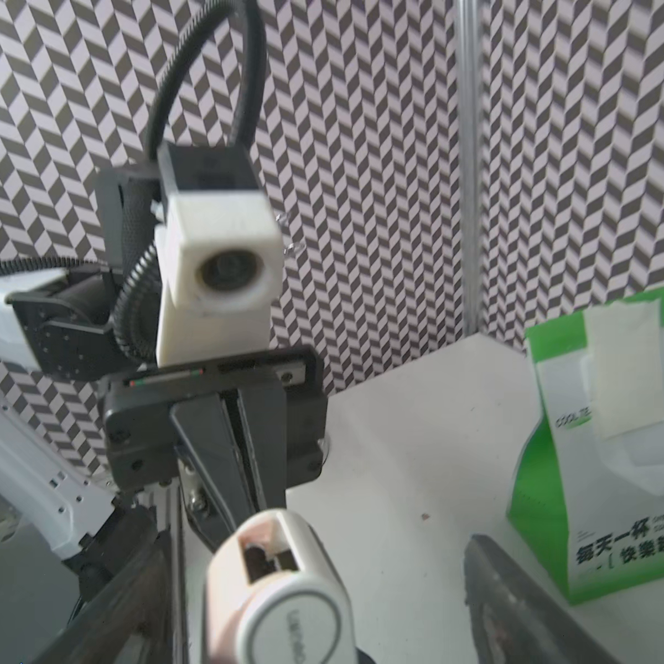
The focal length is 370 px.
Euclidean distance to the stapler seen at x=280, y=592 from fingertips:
2.2 cm
